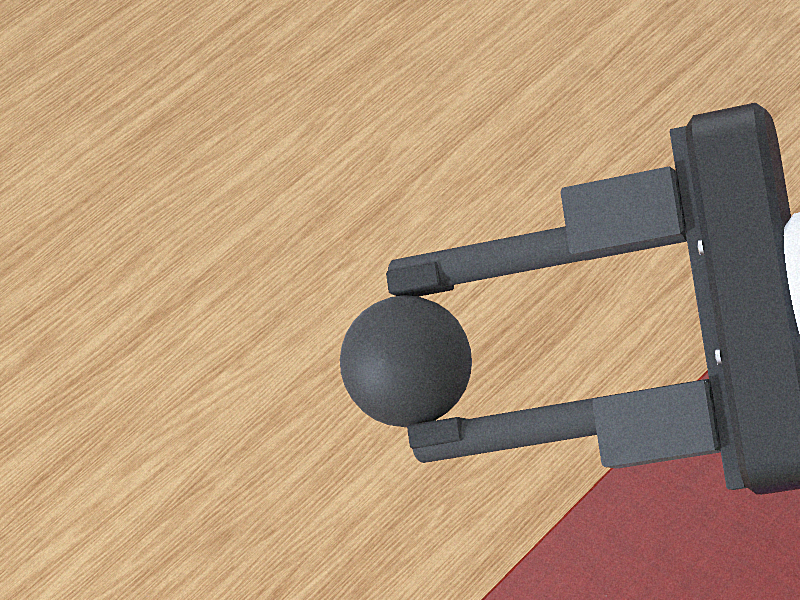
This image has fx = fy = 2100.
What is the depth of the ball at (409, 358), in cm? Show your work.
Physical size ≈ 4.2 cm
Endpoints: (342, 376), (468, 344)
Size in the image = √((468 − 342)² + (376 − 344)²) = 130 px
Depth = focal length × physical size / size in the image = 2100 × 4.2 / 130 = 67.8 cm
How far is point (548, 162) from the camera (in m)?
2.142
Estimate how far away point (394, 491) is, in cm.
186.6
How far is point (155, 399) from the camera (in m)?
1.949
